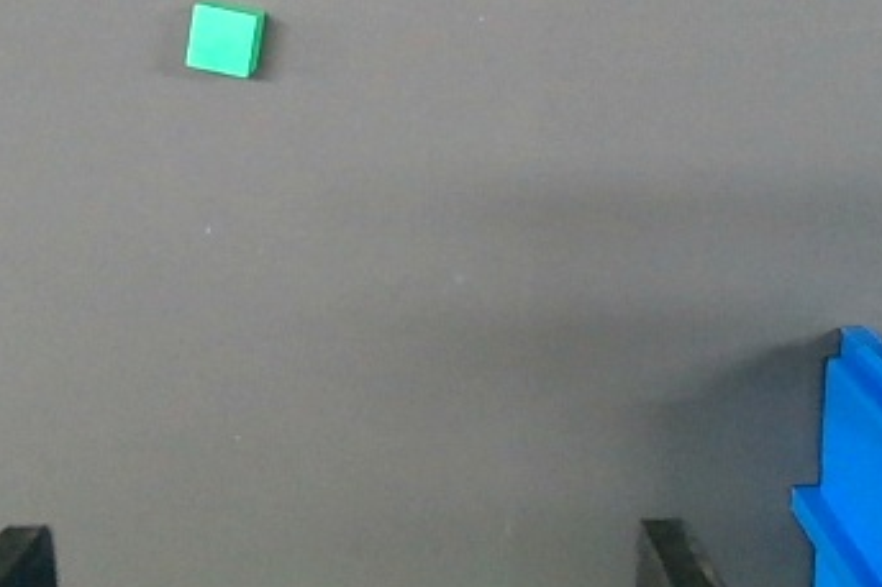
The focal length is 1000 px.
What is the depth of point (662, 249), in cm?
62.0
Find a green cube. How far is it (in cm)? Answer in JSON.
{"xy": [226, 34], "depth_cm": 56.4}
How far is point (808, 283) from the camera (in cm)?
62.5
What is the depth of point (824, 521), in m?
0.628
